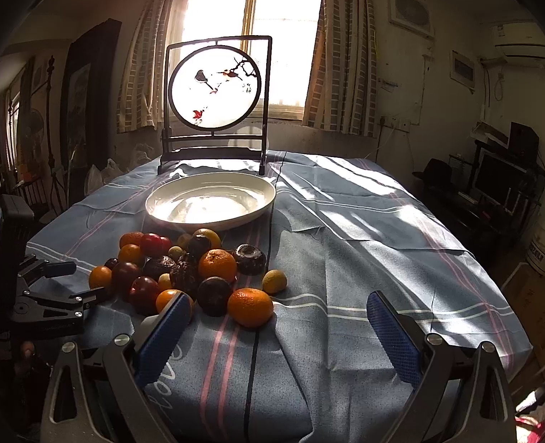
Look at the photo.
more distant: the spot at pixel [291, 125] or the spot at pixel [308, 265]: The spot at pixel [291, 125].
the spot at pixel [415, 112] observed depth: 44.0 in.
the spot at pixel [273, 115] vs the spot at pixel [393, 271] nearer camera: The spot at pixel [393, 271].
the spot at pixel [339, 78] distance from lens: 38.6 in.
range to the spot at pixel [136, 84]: 40.2 in.
